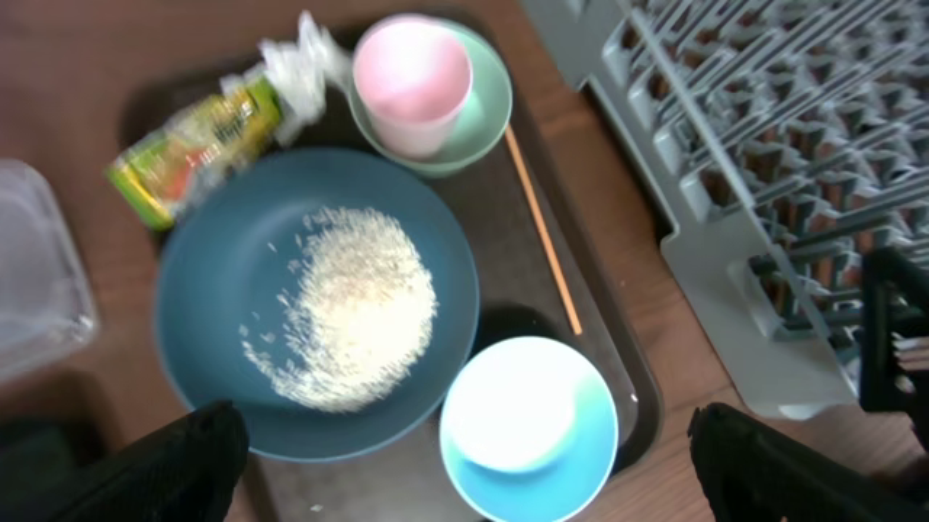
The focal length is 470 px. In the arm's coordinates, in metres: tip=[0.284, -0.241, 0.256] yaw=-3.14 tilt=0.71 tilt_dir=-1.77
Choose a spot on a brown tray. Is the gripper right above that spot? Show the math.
Brown tray: pixel (388, 485)
Where the gripper would land: (404, 390)
Offset right in the picture ≈ -0.007 m
Offset up in the picture ≈ -0.065 m
Picture right, in the arm's axes = (cos(yaw), sin(yaw)) = (cos(-3.14), sin(-3.14)) = (-1.000, -0.002)
Picture up, in the arm's axes = (-sin(yaw), cos(yaw)) = (0.002, -1.000)
Move = offset right × picture right + offset up × picture up = -0.007 × (-1.000, -0.002) + (-0.065) × (0.002, -1.000) = (0.007, 0.065) m
Goal = tip + move = (0.284, -0.241) + (0.007, 0.065) = (0.291, -0.176) m
Length of the move = √(0.007² + 0.065²) = 0.065 m
Lined up (within 0.02 m)? 0.065 ≥ 0.02, so no
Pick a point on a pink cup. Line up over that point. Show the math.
Pink cup: pixel (411, 67)
Where the gripper would land: (404, 390)
Offset right in the picture ≈ -0.007 m
Offset up in the picture ≈ 0.211 m
Picture right, in the arm's axes = (cos(yaw), sin(yaw)) = (cos(-3.14), sin(-3.14)) = (-1.000, -0.002)
Picture up, in the arm's axes = (-sin(yaw), cos(yaw)) = (0.002, -1.000)
Move = offset right × picture right + offset up × picture up = -0.007 × (-1.000, -0.002) + 0.211 × (0.002, -1.000) = (0.007, -0.211) m
Goal = tip + move = (0.284, -0.241) + (0.007, -0.211) = (0.291, -0.452) m
Length of the move = √(0.007² + (-0.211)²) = 0.211 m
Already lined up (within 0.02 m)? 0.211 ≥ 0.02, so no
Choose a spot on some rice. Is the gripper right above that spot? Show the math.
Rice: pixel (359, 313)
Where the gripper would land: (404, 390)
Offset right in the picture ≈ -0.034 m
Offset up in the picture ≈ 0.054 m
Picture right, in the arm's axes = (cos(yaw), sin(yaw)) = (cos(-3.14), sin(-3.14)) = (-1.000, -0.002)
Picture up, in the arm's axes = (-sin(yaw), cos(yaw)) = (0.002, -1.000)
Move = offset right × picture right + offset up × picture up = -0.034 × (-1.000, -0.002) + 0.054 × (0.002, -1.000) = (0.034, -0.054) m
Goal = tip + move = (0.284, -0.241) + (0.034, -0.054) = (0.318, -0.295) m
Length of the move = √(0.034² + (-0.054)²) = 0.064 m
Lined up (within 0.02 m)? 0.064 ≥ 0.02, so no
